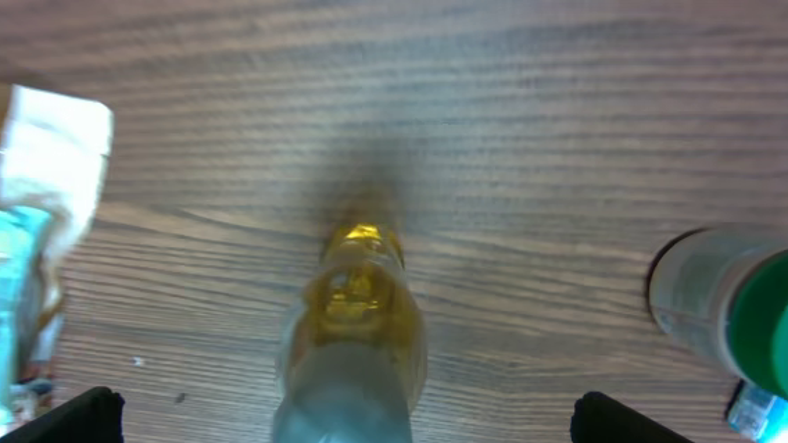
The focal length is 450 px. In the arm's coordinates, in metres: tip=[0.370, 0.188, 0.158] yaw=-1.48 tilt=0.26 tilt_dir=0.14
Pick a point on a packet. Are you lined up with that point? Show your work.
Packet: at (15, 139)
Going straight down, the gripper lands at: (363, 262)
Gap right in the image ≈ -0.176 m
Gap up in the image ≈ 0.065 m
Image right, in the arm's axes = (cos(yaw), sin(yaw)) = (cos(-1.48), sin(-1.48)) = (0.091, -0.996)
Image up, in the arm's axes = (-sin(yaw), cos(yaw)) = (0.996, 0.091)
Move = gap right × image right + gap up × image up = -0.176 × (0.091, -0.996) + 0.065 × (0.996, 0.091) = (0.049, 0.181) m
Goal = tip + move = (0.370, 0.188) + (0.049, 0.181) = (0.419, 0.369) m
Distance to move = √(0.049² + 0.181²) = 0.188 m
Lined up (within 0.02 m)? 0.188 ≥ 0.02, so no
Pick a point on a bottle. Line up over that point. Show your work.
Bottle: at (727, 282)
Going straight down, the gripper lands at: (363, 262)
Gap right in the image ≈ 0.159 m
Gap up in the image ≈ 0.005 m (measured parallel to the ground, though from here the point appears below the landing spot)
Image right, in the arm's axes = (cos(yaw), sin(yaw)) = (cos(-1.48), sin(-1.48)) = (0.091, -0.996)
Image up, in the arm's axes = (-sin(yaw), cos(yaw)) = (0.996, 0.091)
Move = gap right × image right + gap up × image up = 0.159 × (0.091, -0.996) + 0.005 × (0.996, 0.091) = (0.019, -0.158) m
Goal = tip + move = (0.370, 0.188) + (0.019, -0.158) = (0.389, 0.030) m
Distance to move = √(0.019² + (-0.158)²) = 0.159 m
Already lined up (within 0.02 m)? 0.159 ≥ 0.02, so no
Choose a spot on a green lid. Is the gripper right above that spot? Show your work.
Green lid: at (767, 314)
Going straight down, the gripper lands at: (363, 262)
Gap right in the image ≈ 0.158 m
Gap up in the image ≈ -0.002 m
Image right, in the arm's axes = (cos(yaw), sin(yaw)) = (cos(-1.48), sin(-1.48)) = (0.091, -0.996)
Image up, in the arm's axes = (-sin(yaw), cos(yaw)) = (0.996, 0.091)
Move = gap right × image right + gap up × image up = 0.158 × (0.091, -0.996) + (-0.002) × (0.996, 0.091) = (0.012, -0.158) m
Goal = tip + move = (0.370, 0.188) + (0.012, -0.158) = (0.382, 0.030) m
Distance to move = √(0.012² + (-0.158)²) = 0.158 m
Lined up (within 0.02 m)? 0.158 ≥ 0.02, so no
